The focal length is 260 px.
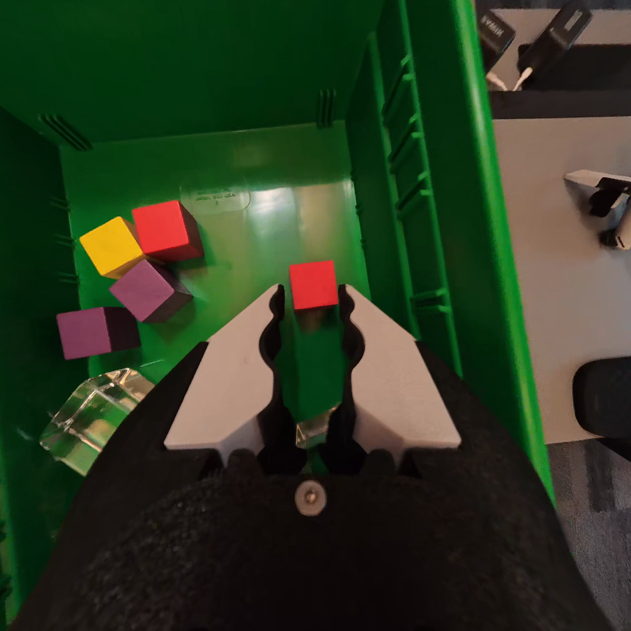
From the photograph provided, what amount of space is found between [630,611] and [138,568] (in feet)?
7.913

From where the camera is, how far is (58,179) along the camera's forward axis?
0.534 feet

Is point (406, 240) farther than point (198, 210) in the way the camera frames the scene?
No

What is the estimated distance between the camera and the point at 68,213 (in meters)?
0.165

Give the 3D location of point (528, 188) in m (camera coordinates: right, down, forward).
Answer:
(0.366, -0.218, 0.455)

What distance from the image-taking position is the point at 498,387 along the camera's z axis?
0.087 metres

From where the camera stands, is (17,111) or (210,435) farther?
(17,111)

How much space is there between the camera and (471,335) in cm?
9.5

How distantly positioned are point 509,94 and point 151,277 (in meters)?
0.640

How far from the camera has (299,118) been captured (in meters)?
0.173

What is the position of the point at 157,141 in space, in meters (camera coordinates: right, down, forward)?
(-0.102, -0.112, 0.170)

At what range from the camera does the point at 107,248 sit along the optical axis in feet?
0.466

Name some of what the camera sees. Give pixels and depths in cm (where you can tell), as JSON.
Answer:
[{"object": "clear block", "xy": [88, 416]}, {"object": "small red cube", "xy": [312, 283], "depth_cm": 14.9}, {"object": "green bin", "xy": [444, 204], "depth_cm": 9.8}, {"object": "yellow cube", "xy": [111, 245], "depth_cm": 14.2}]

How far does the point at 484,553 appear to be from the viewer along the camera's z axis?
43mm

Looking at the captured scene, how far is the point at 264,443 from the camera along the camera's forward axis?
74 mm

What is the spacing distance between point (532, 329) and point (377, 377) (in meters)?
0.515

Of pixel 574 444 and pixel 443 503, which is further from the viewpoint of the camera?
pixel 574 444

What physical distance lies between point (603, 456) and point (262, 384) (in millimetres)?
1978
